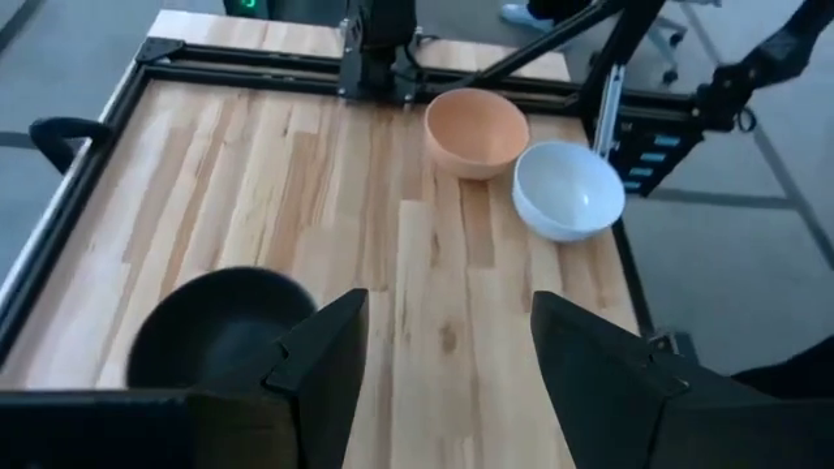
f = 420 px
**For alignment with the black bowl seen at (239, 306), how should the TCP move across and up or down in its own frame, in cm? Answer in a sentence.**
You'd move 17.8 cm to the left and 13.7 cm down.

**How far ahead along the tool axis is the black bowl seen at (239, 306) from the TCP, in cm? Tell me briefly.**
Around 24.7 cm to go.

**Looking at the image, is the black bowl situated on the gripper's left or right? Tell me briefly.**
Left, that's it.

